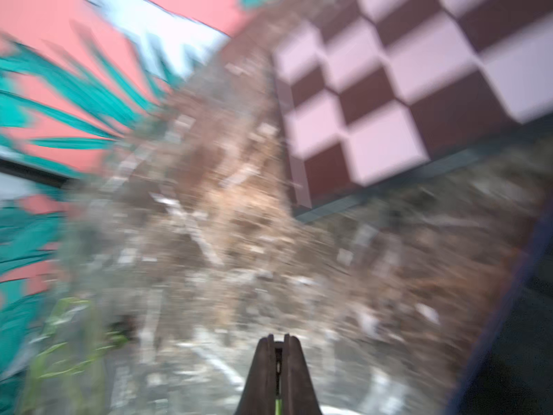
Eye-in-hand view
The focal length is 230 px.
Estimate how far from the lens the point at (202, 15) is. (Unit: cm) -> 32.7 cm.
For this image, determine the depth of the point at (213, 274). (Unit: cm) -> 21.5 cm.
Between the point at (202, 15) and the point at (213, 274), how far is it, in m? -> 0.329 m.
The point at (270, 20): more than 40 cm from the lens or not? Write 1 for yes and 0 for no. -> 0
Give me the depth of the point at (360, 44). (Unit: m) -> 0.144 m.
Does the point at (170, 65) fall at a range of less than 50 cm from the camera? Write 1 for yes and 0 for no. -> 1
